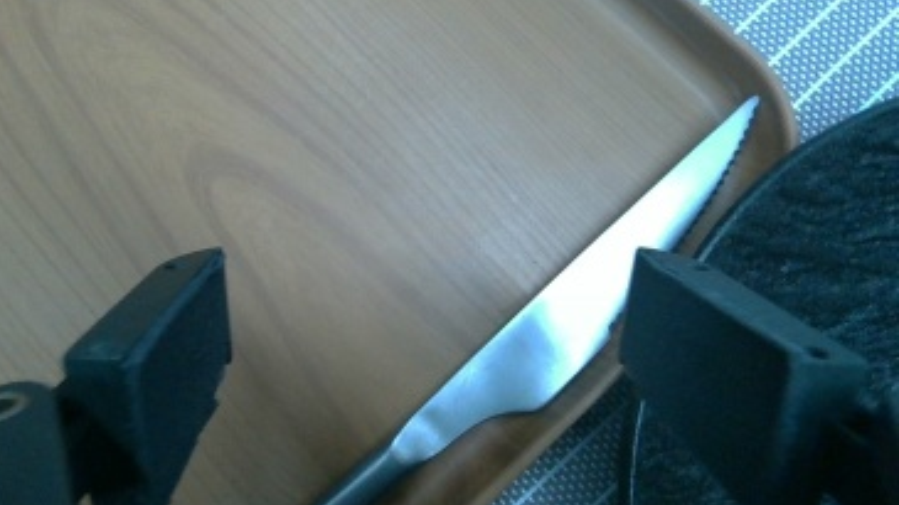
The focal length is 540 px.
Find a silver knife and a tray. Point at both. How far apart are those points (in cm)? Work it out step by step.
Silver knife: pixel (513, 378), depth: about 13.5 cm
Tray: pixel (390, 119), depth: about 15.0 cm
Gap across the image: about 7.5 cm
Depth gap = 15.0 - 13.5 = 1.5 cm
Distance = sqrt(gap across the image^2 + depth gap^2) = sqrt(7.5^2 + 1.5^2) = 7.6 cm
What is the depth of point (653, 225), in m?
0.137
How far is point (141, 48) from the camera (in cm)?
15.8
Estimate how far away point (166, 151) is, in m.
0.153
